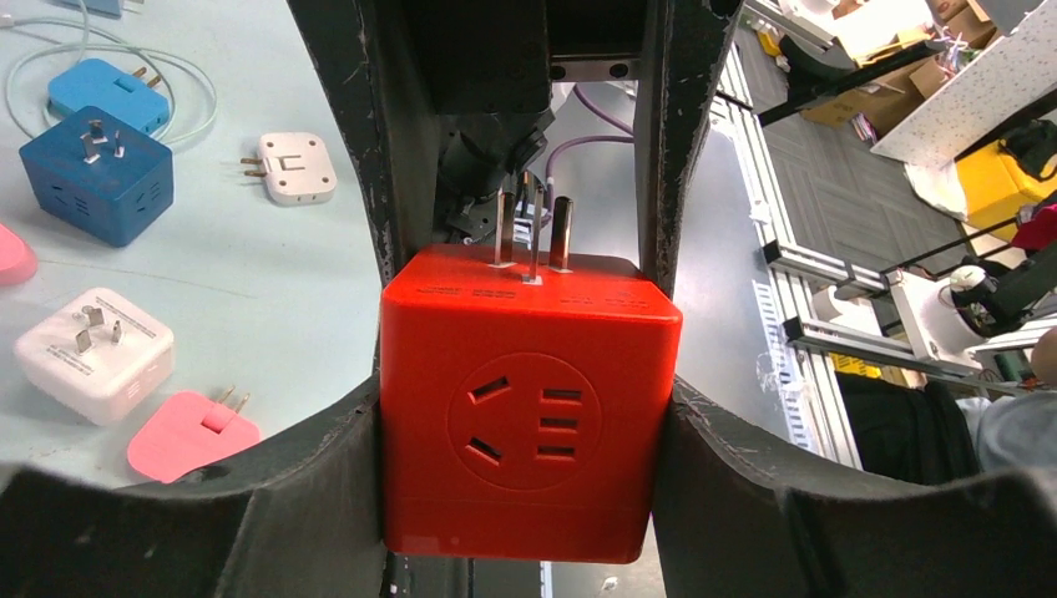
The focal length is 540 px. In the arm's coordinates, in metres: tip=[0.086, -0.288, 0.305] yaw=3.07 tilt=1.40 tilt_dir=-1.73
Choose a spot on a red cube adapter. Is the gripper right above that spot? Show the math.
Red cube adapter: at (530, 366)
Going straight down, the gripper lands at: (526, 368)
Offset right in the image ≈ -0.019 m
Offset up in the image ≈ -0.017 m
Image right, in the arm's axes = (cos(yaw), sin(yaw)) = (cos(3.07), sin(3.07)) = (-0.997, 0.072)
Image up, in the arm's axes = (-sin(yaw), cos(yaw)) = (-0.072, -0.997)
Move = offset right × image right + offset up × image up = -0.019 × (-0.997, 0.072) + (-0.017) × (-0.072, -0.997) = (0.020, 0.016) m
Target = tip + move = (0.086, -0.288) + (0.020, 0.016) = (0.106, -0.272) m
Distance to move = √(0.020² + 0.016²) = 0.026 m
Lined up (within 0.02 m)? 0.026 ≥ 0.02, so no
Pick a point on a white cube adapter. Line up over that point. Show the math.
White cube adapter: at (94, 354)
Going straight down, the gripper lands at: (526, 368)
Offset right in the image ≈ -0.160 m
Offset up in the image ≈ 0.065 m
Image right, in the arm's axes = (cos(yaw), sin(yaw)) = (cos(3.07), sin(3.07)) = (-0.997, 0.072)
Image up, in the arm's axes = (-sin(yaw), cos(yaw)) = (-0.072, -0.997)
Move = offset right × image right + offset up × image up = -0.160 × (-0.997, 0.072) + 0.065 × (-0.072, -0.997) = (0.155, -0.076) m
Target = tip + move = (0.086, -0.288) + (0.155, -0.076) = (0.241, -0.364) m
Distance to move = √(0.155² + (-0.076)²) = 0.173 m
Lined up already (within 0.02 m)? 0.173 ≥ 0.02, so no
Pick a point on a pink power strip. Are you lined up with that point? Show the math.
Pink power strip: at (16, 254)
Going straight down, the gripper lands at: (526, 368)
Offset right in the image ≈ -0.225 m
Offset up in the image ≈ 0.129 m
Image right, in the arm's axes = (cos(yaw), sin(yaw)) = (cos(3.07), sin(3.07)) = (-0.997, 0.072)
Image up, in the arm's axes = (-sin(yaw), cos(yaw)) = (-0.072, -0.997)
Move = offset right × image right + offset up × image up = -0.225 × (-0.997, 0.072) + 0.129 × (-0.072, -0.997) = (0.215, -0.145) m
Target = tip + move = (0.086, -0.288) + (0.215, -0.145) = (0.301, -0.433) m
Distance to move = √(0.215² + (-0.145)²) = 0.259 m
Lined up (within 0.02 m)? 0.259 ≥ 0.02, so no
